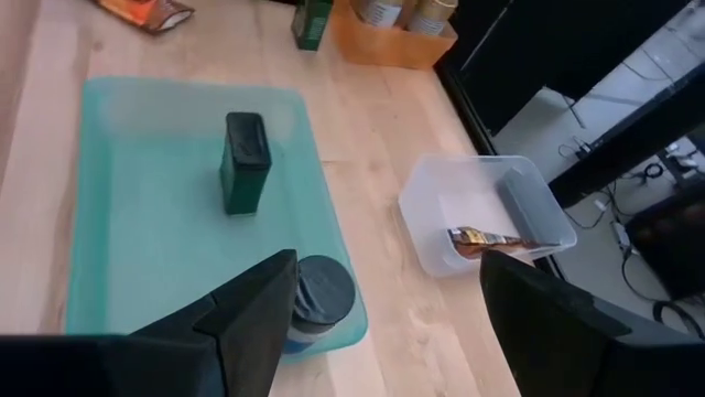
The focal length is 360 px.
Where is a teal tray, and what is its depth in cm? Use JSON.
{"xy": [154, 237], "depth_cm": 30.5}
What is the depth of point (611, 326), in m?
0.061
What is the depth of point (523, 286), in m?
0.081
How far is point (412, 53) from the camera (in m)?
0.564
